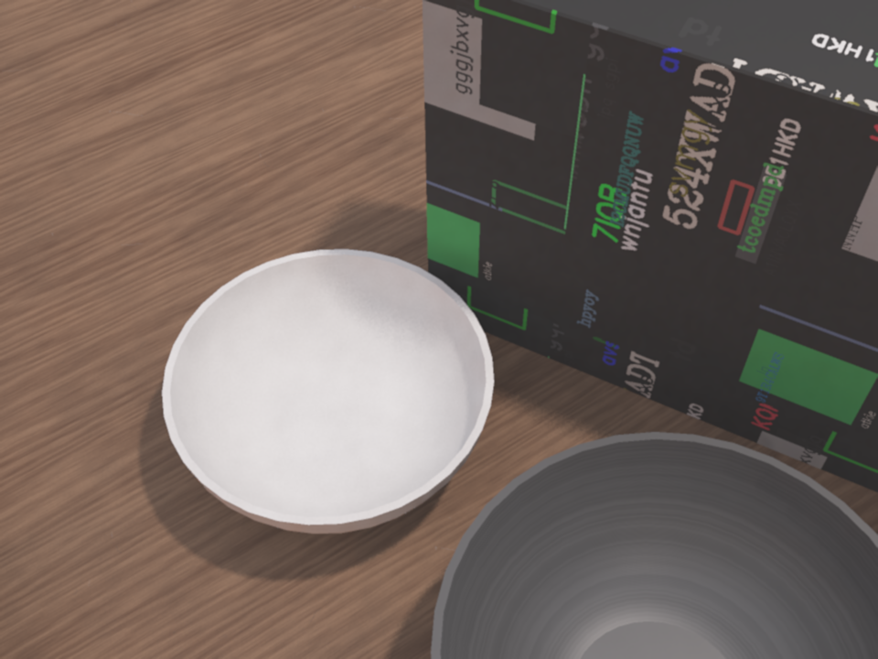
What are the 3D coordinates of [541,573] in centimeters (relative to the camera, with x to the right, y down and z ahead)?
(3.8, 9.1, 41.6)

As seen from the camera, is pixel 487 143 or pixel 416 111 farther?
pixel 416 111

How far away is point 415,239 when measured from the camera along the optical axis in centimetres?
54.0

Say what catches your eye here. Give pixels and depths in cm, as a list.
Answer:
- bowl [328,390]: 48.4 cm

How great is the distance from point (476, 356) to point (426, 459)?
0.047m

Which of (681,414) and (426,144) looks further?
(681,414)

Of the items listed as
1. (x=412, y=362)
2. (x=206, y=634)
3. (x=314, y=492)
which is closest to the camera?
(x=206, y=634)

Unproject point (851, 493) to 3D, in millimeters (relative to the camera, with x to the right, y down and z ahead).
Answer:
(169, 67, 457)

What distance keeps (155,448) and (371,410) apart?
92mm

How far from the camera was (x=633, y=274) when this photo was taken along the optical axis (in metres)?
0.429

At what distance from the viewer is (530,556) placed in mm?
412

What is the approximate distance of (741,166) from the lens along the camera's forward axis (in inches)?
14.34

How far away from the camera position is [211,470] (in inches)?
17.29

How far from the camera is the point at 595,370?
487 millimetres

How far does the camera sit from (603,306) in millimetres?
452

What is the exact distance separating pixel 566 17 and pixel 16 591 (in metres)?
0.297

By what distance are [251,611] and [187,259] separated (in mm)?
183

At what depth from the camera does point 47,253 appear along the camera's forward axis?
0.536 m
